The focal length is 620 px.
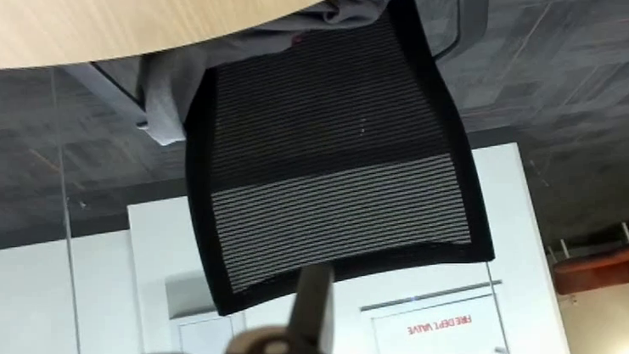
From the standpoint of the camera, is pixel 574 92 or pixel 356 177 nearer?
pixel 356 177

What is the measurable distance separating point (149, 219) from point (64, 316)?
685 millimetres

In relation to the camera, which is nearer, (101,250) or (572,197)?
(101,250)

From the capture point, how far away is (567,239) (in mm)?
6205

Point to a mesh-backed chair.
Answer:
(339, 159)

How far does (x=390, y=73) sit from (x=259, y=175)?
0.269m

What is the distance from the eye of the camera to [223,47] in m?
1.038

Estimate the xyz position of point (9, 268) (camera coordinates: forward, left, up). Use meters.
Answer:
(3.354, 1.547, -0.477)

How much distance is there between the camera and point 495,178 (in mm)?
3626

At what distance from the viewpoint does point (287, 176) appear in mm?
1022

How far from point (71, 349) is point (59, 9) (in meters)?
3.006

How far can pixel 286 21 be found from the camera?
1.037 m

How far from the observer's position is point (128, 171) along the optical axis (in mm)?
2923

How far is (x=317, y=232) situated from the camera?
1.026 metres

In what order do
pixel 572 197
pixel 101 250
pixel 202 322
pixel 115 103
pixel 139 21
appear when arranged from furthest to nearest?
1. pixel 572 197
2. pixel 101 250
3. pixel 202 322
4. pixel 115 103
5. pixel 139 21

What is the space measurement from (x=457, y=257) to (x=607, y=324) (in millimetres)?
4868

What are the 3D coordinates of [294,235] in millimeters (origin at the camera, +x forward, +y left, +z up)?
(1031, 32, -97)

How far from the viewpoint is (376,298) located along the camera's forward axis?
3.465 metres
